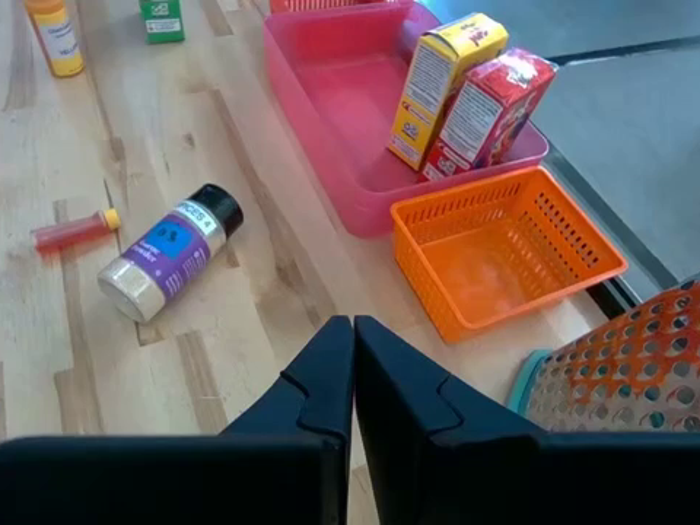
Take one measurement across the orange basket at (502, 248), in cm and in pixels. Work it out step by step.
Actual size ≈ 15.2 cm
Edges: (409, 279), (579, 208)
Size in pixels = sqrt((579 - 409)^2 + (279 - 208)^2) = 184 px
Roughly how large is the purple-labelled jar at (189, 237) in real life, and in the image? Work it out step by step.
Actual size ≈ 11.5 cm
Edges: (116, 304), (233, 198)
Size in pixels = sqrt((233 - 116)^2 + (304 - 198)^2) = 158 px
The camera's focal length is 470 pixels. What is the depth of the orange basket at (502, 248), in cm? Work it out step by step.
Depth = focal length * actual size / size in pixels = 470 * 15.2 / 184 = 38.8 cm
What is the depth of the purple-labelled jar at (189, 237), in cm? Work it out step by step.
Depth = focal length * actual size / size in pixels = 470 * 11.5 / 158 = 34.2 cm
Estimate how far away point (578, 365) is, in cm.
29.0
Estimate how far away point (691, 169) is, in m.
1.892
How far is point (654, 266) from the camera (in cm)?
157.5
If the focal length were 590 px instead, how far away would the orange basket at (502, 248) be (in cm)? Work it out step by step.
Depth = focal length * actual size / size in pixels = 590 * 15.2 / 184 = 48.7 cm
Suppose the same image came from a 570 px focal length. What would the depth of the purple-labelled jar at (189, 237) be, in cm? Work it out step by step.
Depth = focal length * actual size / size in pixels = 570 * 11.5 / 158 = 41.5 cm
